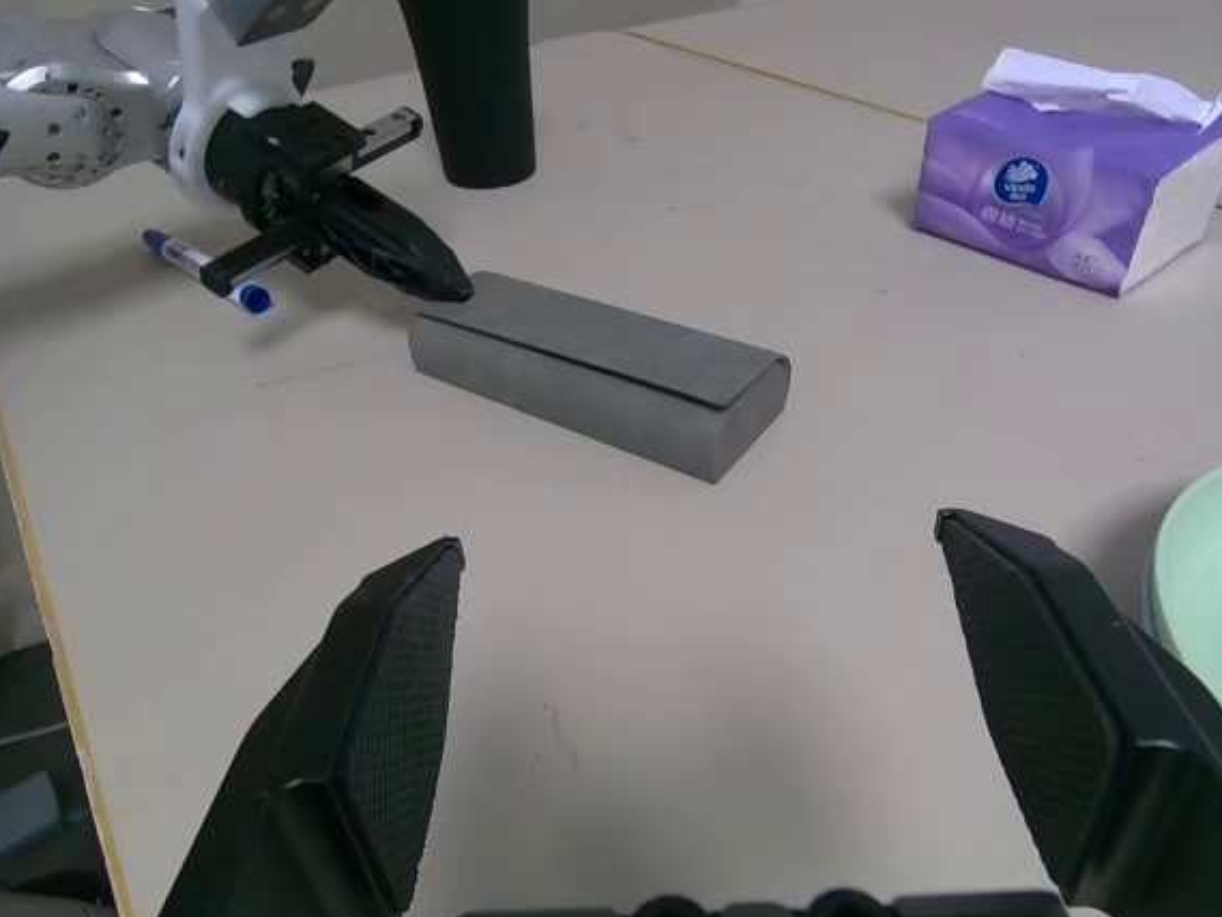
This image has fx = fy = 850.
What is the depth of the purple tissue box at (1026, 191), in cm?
41.1
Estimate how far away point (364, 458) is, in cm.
33.5
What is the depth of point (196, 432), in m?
0.356
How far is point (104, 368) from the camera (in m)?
0.400
